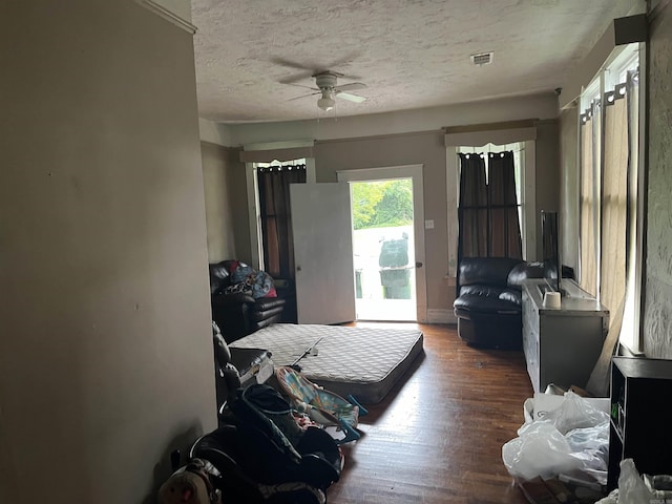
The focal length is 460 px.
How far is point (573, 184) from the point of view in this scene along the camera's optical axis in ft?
13.9

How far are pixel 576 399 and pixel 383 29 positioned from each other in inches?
96.3

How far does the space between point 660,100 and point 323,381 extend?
2.69 m

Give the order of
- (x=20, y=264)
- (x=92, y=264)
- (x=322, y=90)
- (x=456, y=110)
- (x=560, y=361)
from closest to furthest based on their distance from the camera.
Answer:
(x=20, y=264), (x=92, y=264), (x=560, y=361), (x=322, y=90), (x=456, y=110)

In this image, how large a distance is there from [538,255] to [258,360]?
11.5 ft

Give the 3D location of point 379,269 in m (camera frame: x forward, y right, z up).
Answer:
(6.00, 0.57, -0.23)

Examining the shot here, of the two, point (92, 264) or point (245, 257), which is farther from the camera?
point (245, 257)

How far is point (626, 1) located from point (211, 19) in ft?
7.61

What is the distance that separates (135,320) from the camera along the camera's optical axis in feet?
5.96

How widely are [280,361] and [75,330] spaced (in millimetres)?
2455

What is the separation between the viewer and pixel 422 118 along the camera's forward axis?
5.47 metres

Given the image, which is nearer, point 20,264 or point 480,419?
point 20,264

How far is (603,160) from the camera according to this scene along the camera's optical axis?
307 centimetres

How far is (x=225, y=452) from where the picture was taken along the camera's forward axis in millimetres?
2016

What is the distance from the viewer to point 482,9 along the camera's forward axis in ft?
8.77

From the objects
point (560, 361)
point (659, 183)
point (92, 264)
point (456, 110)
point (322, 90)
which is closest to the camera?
point (92, 264)

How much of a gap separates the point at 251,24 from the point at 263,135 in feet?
10.8

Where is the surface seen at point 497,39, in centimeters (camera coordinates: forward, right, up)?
(318, 111, 147)

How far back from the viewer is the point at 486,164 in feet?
17.4

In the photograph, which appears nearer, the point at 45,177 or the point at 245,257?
the point at 45,177

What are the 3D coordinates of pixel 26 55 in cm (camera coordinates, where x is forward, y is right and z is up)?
(140, -94, 60)

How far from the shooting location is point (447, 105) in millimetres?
5332

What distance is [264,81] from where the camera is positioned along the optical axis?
156 inches
